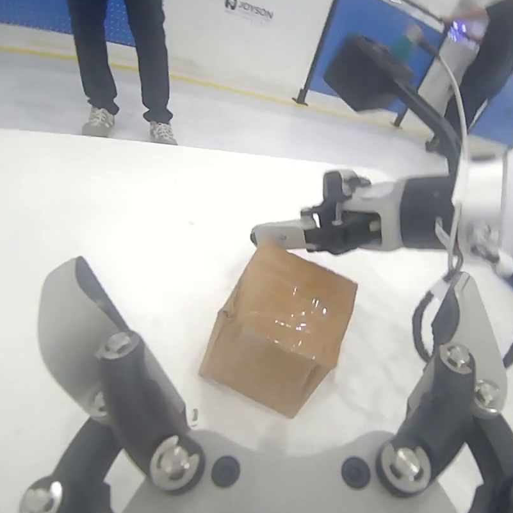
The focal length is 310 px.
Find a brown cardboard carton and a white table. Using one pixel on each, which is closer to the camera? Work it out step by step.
Brown cardboard carton: at (280, 332), depth ~ 17.9 cm
White table: at (25, 210), depth ~ 27.5 cm
Depths: 17.9 < 27.5
Closer: brown cardboard carton
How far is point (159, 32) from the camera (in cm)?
128.8
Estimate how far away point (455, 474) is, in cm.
24.0
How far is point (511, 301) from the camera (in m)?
0.469
